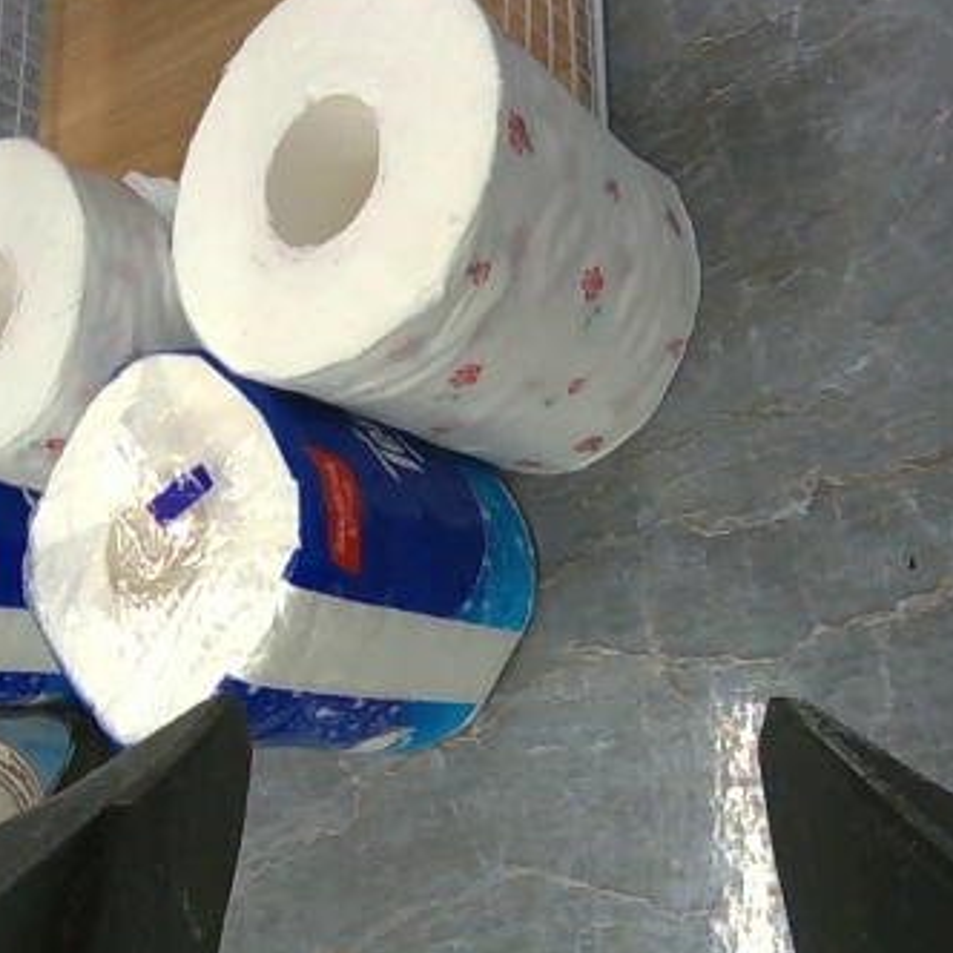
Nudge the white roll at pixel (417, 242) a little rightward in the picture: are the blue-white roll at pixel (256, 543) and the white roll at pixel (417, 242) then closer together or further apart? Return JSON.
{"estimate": "further apart"}
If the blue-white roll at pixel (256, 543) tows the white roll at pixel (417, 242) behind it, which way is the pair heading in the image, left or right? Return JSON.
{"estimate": "left"}
